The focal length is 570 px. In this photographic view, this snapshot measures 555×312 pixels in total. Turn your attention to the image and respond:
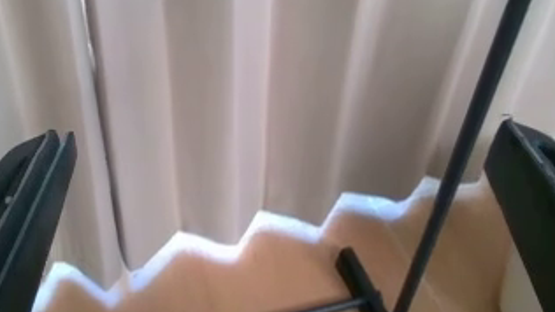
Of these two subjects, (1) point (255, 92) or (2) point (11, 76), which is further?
(1) point (255, 92)

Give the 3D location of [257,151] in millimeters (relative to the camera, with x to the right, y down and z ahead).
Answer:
(-42, -10, 1116)

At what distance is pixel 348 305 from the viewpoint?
113.6cm

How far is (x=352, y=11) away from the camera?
945mm

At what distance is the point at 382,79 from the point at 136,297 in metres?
0.64

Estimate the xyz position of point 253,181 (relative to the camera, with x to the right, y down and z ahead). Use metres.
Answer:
(-0.051, 0.049, 1.156)

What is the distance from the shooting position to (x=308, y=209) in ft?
4.12

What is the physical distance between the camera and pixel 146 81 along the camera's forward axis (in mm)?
902

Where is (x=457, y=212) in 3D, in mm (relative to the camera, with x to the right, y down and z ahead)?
(414, 132, 1375)

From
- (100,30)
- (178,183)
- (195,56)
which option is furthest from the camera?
(178,183)

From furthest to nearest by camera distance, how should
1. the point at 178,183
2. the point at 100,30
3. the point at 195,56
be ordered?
the point at 178,183
the point at 195,56
the point at 100,30

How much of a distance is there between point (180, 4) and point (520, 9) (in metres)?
0.46

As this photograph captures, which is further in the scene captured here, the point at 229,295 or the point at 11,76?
the point at 229,295

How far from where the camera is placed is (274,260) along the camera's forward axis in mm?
1230

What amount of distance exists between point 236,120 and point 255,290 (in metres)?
0.37

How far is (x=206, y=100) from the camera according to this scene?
97.3cm

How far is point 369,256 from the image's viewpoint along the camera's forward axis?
4.126ft

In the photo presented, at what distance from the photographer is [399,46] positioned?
1.07 m

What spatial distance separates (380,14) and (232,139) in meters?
0.33

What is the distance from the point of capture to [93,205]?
0.95 metres

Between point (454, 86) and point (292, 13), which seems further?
point (454, 86)

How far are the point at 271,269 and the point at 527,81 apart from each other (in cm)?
66.4

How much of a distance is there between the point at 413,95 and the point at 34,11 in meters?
0.72
